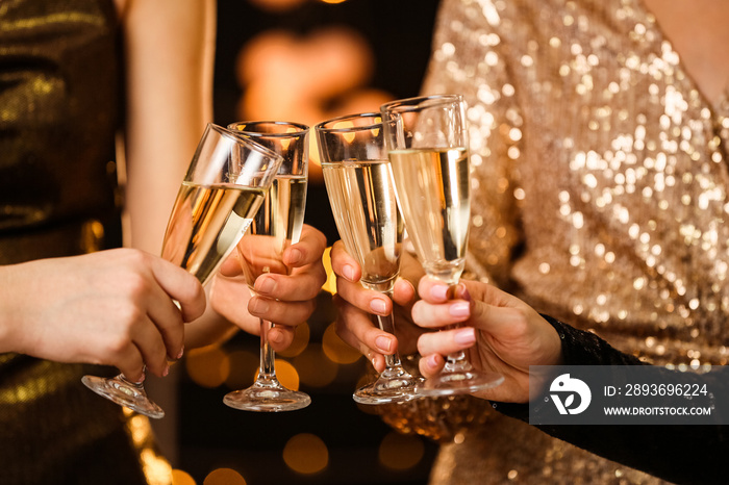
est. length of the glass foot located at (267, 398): 6 centimeters
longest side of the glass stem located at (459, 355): 6 centimeters
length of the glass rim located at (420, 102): 5 centimeters
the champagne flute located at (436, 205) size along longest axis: 19 centimeters
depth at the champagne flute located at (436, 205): 71 centimeters
